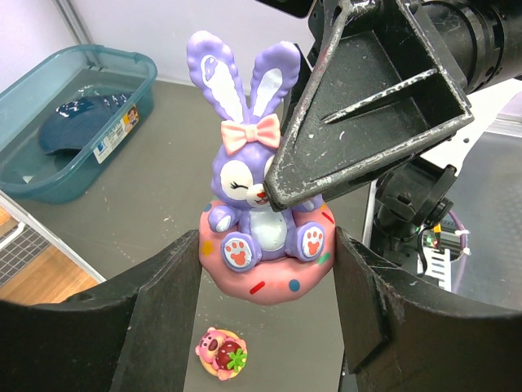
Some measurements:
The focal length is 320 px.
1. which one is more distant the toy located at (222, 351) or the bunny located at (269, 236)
The toy.
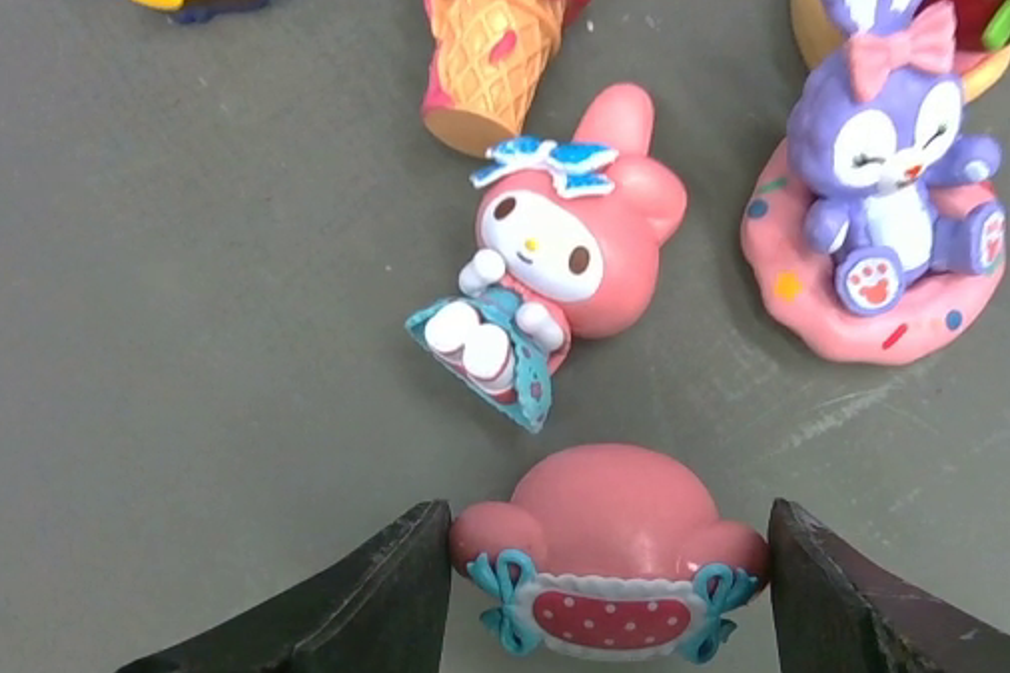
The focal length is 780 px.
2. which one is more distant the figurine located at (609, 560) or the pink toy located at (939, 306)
The pink toy.
